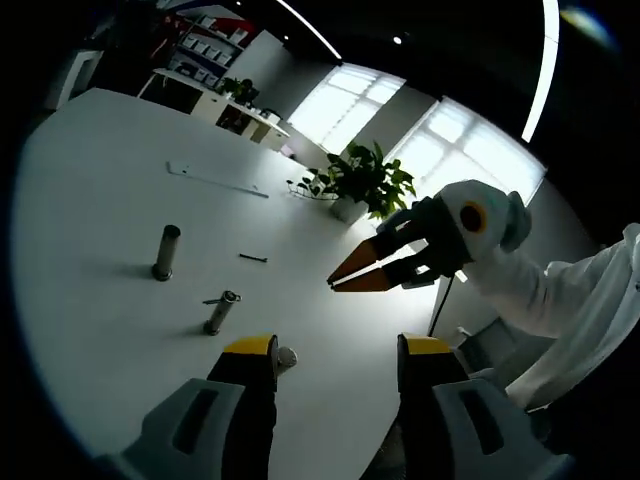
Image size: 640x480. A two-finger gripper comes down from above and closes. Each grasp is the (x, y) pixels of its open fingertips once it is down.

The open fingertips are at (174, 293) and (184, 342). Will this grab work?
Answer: No

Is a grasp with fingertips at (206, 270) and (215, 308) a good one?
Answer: No

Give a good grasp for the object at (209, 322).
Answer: [[210, 289], [226, 340]]

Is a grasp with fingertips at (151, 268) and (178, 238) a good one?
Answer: Yes

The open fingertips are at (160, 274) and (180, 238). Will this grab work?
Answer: Yes

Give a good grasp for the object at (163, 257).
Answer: [[149, 246], [183, 257]]

